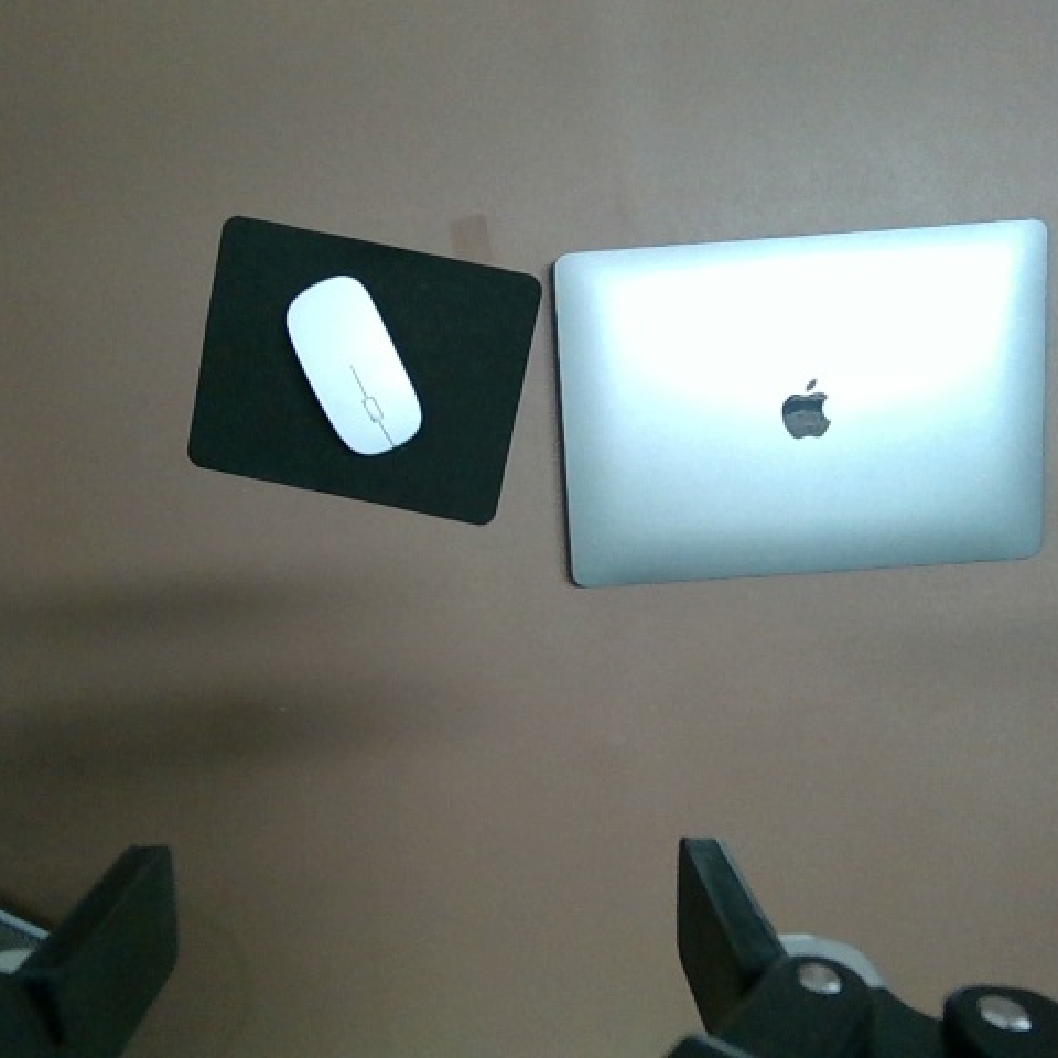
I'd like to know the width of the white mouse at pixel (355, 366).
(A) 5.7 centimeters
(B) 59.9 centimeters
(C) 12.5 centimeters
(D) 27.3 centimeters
(A) 5.7 centimeters
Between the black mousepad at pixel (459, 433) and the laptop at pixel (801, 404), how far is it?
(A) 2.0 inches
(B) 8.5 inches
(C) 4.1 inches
(B) 8.5 inches
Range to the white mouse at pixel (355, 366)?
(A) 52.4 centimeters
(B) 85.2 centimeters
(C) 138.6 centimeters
(A) 52.4 centimeters
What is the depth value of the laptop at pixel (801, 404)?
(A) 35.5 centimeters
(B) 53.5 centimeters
(B) 53.5 centimeters
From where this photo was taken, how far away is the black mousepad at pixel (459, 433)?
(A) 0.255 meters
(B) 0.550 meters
(B) 0.550 meters
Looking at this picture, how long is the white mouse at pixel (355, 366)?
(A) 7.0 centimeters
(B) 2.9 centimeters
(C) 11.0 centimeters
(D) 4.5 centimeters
(C) 11.0 centimeters
